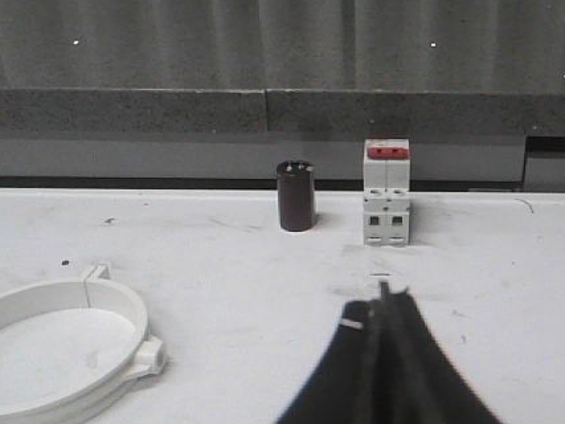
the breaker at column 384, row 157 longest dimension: 3.2 inches.
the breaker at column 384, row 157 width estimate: 1.3 inches.
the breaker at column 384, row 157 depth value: 19.5 inches.
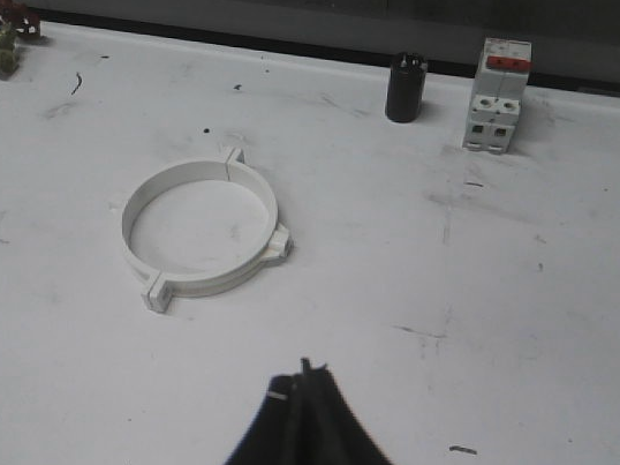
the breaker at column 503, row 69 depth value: 17.0 inches.
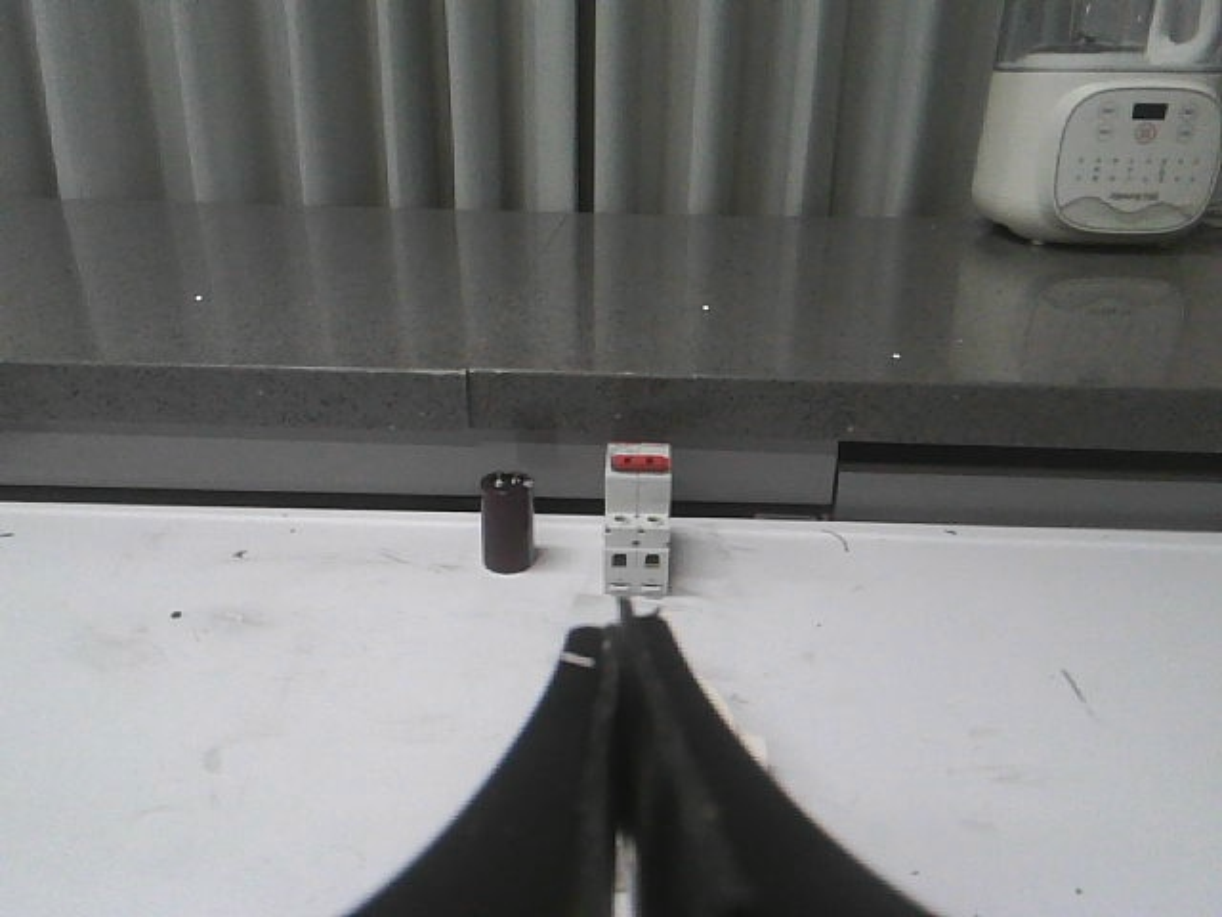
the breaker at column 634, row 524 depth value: 19.5 inches.
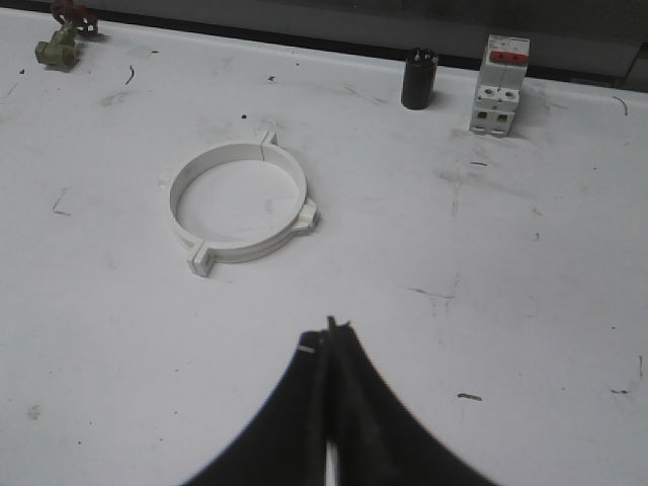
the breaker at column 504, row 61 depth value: 16.9 inches.
